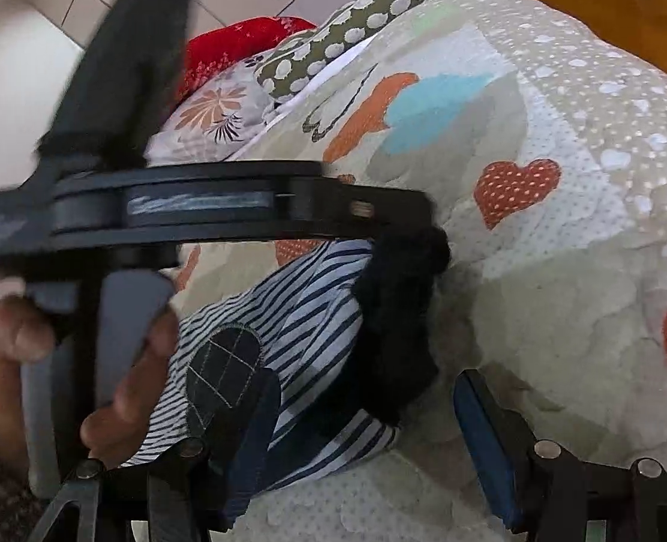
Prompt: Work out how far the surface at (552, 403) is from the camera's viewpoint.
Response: 94 millimetres.

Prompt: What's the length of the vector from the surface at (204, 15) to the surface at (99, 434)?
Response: 2432 millimetres.

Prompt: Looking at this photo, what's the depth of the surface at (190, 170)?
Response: 88 millimetres.

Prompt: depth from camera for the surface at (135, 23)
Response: 89 millimetres.

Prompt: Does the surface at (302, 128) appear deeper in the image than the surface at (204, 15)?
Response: No.

